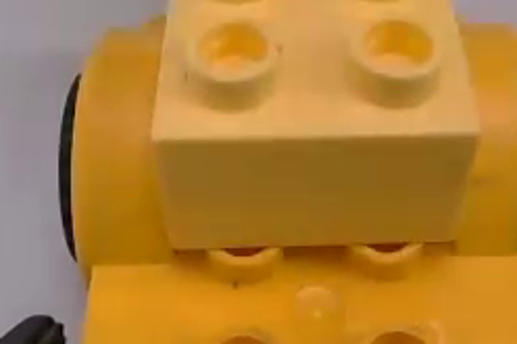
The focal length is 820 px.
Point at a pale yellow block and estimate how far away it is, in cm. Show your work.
Pixel: (319, 186)
Edges: (157, 88), (470, 79)
Span in the image = √((470 - 157)² + (88 - 79)²) = 313 px
Actual span ≈ 3.3 cm
Distance from the camera = focal length · actual span / span in the image = 820 · 3.3 / 313 = 8.6 cm
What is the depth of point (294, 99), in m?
0.084
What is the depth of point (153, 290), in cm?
9.1
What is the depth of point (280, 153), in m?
0.082
